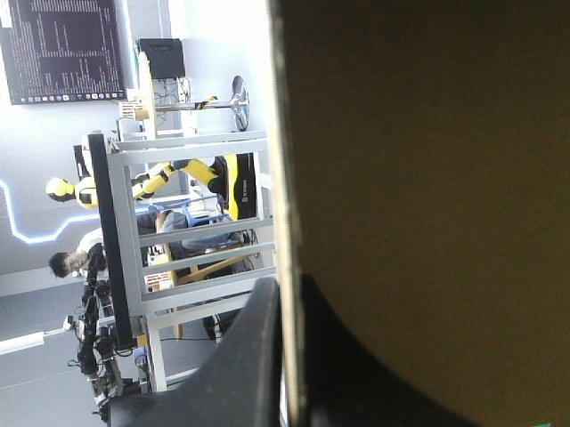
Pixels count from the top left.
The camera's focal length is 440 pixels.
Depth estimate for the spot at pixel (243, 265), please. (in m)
Depth: 3.313 meters.
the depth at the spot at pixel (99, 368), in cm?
Somewhere near 179.4 centimeters.
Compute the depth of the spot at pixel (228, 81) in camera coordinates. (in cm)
The spot at pixel (228, 81) sits about 378.2 centimeters away.
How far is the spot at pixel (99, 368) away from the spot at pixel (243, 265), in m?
I get 1.591 meters.
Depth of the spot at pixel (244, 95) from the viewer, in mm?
I'd say 3476 millimeters.
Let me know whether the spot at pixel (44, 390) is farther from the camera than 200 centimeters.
yes
